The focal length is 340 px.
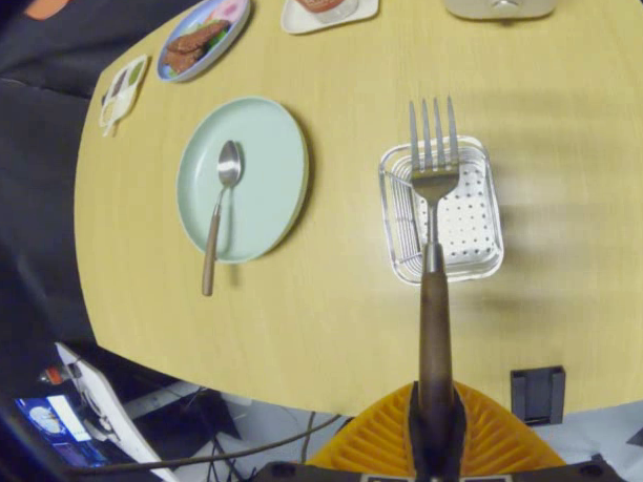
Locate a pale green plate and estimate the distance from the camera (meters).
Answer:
(268, 168), 0.378 meters

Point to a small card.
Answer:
(123, 92)

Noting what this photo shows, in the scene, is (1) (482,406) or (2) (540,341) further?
(2) (540,341)

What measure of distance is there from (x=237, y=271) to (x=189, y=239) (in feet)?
0.35

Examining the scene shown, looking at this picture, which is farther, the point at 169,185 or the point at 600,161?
the point at 169,185

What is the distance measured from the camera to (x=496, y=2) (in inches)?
8.39

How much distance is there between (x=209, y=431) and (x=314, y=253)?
181.9 centimetres

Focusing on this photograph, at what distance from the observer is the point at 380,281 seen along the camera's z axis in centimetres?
32.3

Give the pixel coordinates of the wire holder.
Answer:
[443, 209]

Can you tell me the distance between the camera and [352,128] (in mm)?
332

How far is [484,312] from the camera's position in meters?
0.27

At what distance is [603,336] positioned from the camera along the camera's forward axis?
21.3cm

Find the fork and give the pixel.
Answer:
[434, 271]

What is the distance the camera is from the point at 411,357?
311mm

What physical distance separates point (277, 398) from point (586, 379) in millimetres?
367

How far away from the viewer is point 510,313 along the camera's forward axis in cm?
25.8

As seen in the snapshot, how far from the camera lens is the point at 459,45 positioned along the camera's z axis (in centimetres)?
27.4

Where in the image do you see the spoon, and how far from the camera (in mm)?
(221,209), 418 mm

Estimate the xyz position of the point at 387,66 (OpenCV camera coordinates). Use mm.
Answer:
(54, -213, 313)

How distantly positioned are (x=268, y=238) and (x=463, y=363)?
0.25 metres

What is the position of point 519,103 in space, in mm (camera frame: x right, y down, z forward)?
(172, -150, 249)

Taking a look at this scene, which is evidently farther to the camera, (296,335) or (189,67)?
(189,67)

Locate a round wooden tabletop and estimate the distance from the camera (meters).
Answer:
[580,271], 0.226 meters
